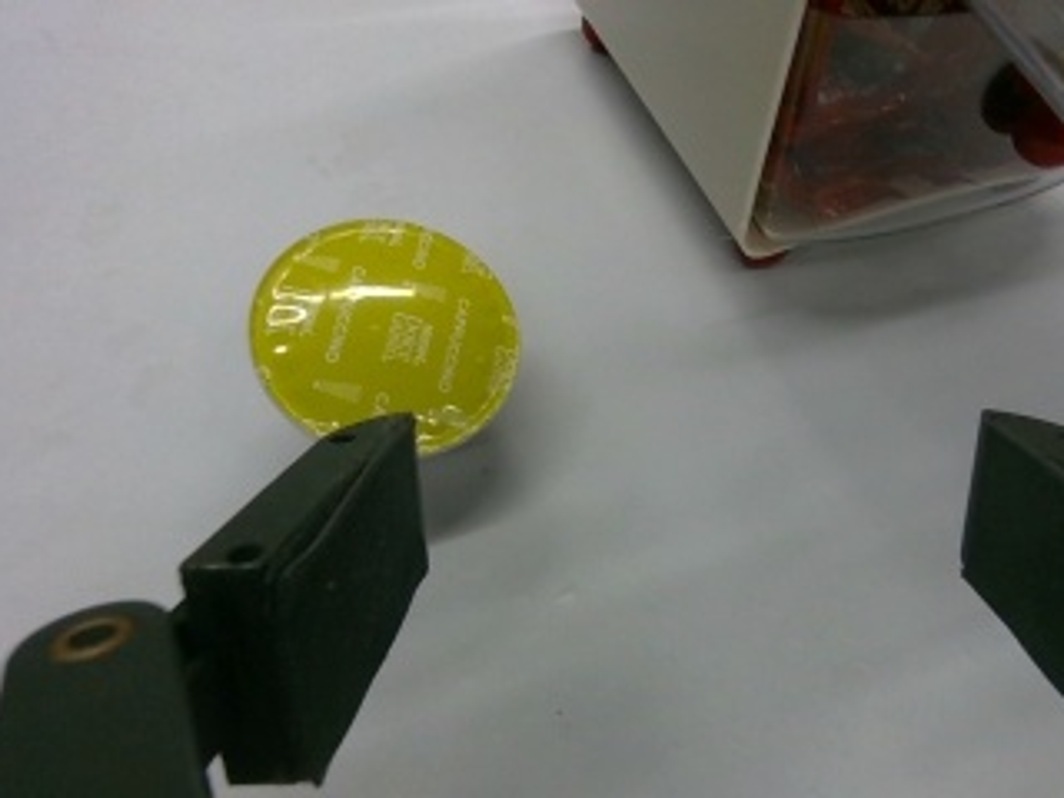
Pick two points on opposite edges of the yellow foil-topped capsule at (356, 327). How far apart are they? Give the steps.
True size: about 5.2 cm
Endpoints: (250, 308), (515, 356)
Apparent size = sqrt((515 - 250)^2 + (356 - 308)^2) = 269 px
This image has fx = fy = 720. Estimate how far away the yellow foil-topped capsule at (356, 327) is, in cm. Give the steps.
Depth = focal length * true size / apparent size = 720 * 5.2 / 269 = 13.9 cm
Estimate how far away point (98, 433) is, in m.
0.17
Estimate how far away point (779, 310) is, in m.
0.20
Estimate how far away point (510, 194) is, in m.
0.22
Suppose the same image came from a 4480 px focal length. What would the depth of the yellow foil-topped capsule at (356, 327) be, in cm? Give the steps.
Depth = focal length * true size / apparent size = 4480 * 5.2 / 269 = 86.6 cm
